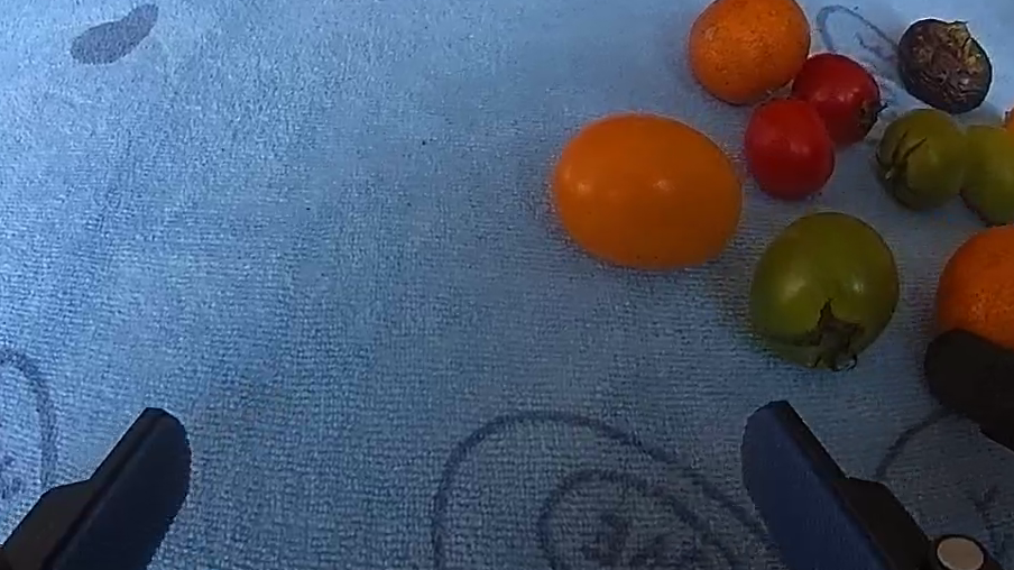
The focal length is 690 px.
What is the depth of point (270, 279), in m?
0.16
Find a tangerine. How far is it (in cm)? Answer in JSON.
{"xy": [1005, 281], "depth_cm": 12.4}
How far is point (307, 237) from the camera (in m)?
0.17
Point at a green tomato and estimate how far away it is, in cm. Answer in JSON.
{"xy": [823, 281], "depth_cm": 12.9}
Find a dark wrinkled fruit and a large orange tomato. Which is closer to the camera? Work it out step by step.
Dark wrinkled fruit: pixel (942, 63), depth: about 19.8 cm
Large orange tomato: pixel (643, 190), depth: about 14.3 cm
Comparison: 14.3 < 19.8
Closer: large orange tomato
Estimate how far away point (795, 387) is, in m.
0.14
